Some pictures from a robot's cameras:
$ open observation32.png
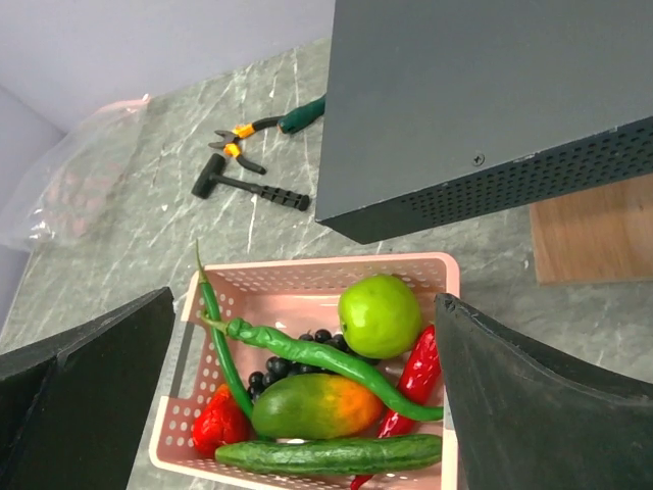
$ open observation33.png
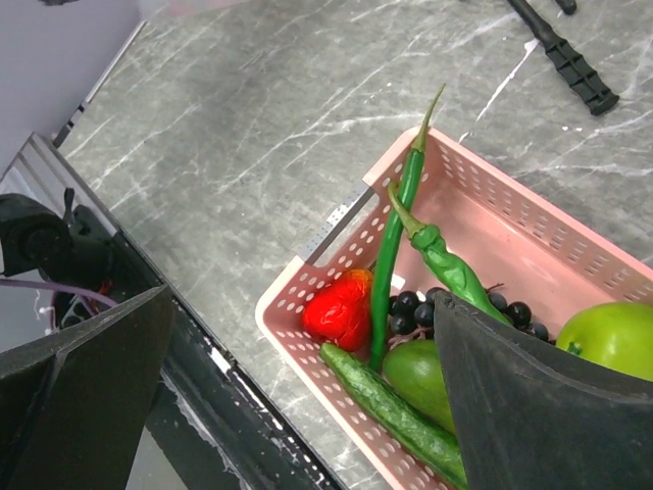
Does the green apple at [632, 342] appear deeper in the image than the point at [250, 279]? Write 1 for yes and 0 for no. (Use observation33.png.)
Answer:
0
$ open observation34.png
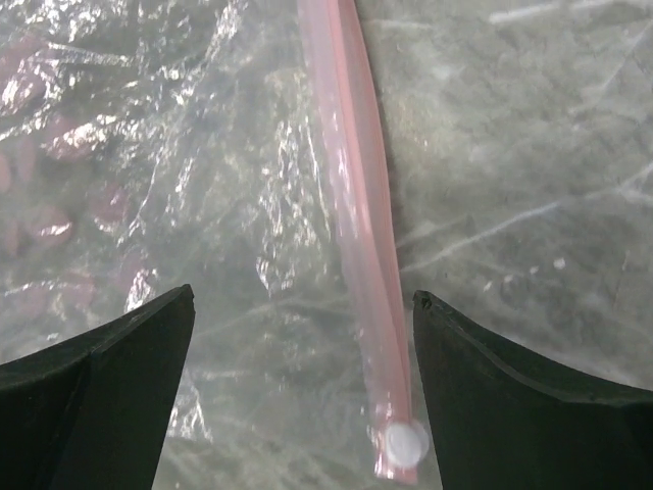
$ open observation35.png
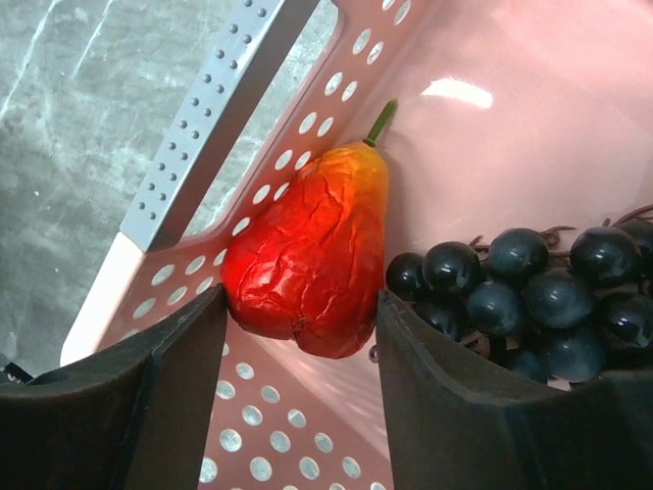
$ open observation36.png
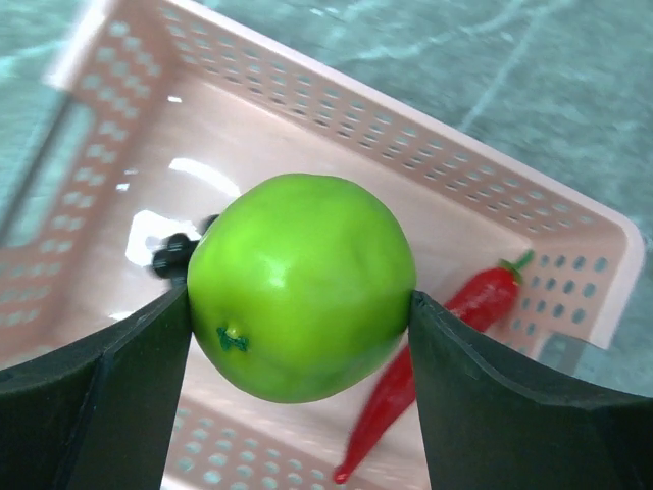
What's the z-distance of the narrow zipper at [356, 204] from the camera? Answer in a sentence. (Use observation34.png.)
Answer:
It's roughly 202 millimetres from the lens.
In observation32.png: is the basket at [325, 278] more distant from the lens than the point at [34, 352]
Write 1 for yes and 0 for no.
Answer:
1
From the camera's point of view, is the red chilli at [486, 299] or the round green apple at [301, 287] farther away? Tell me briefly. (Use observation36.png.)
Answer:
Farther: the red chilli
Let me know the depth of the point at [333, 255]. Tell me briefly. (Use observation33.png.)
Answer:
Roughly 406 millimetres from the viewpoint.
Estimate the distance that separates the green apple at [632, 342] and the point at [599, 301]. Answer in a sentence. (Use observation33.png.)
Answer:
They're about 82 millimetres apart.
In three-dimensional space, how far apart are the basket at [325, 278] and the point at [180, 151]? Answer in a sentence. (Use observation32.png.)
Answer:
It's about 427 millimetres.
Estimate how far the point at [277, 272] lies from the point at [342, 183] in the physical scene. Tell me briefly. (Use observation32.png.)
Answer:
About 239 millimetres apart.
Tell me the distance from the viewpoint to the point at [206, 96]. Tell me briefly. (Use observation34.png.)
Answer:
Looks like 217 millimetres.
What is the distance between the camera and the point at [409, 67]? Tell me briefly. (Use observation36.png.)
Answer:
Looks like 299 millimetres.
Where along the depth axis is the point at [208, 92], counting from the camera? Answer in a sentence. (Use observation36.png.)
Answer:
It's roughly 284 millimetres from the lens.
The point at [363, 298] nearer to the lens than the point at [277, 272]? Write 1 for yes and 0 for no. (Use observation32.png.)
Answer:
1
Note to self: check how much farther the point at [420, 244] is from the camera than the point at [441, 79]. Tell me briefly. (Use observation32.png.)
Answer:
269 millimetres more distance.
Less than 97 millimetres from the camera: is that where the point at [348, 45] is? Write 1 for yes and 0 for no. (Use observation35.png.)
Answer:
0
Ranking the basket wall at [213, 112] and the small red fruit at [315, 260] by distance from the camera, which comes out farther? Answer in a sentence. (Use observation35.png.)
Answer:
My answer is the small red fruit.
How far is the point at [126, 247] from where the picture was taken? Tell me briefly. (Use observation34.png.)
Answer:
Roughly 245 millimetres.
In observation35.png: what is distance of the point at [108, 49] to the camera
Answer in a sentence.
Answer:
The camera is 209 millimetres from the point at [108, 49].
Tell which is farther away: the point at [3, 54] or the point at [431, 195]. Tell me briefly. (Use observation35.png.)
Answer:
The point at [3, 54], I'd say.
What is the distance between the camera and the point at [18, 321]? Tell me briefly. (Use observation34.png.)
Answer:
279 millimetres, roughly.
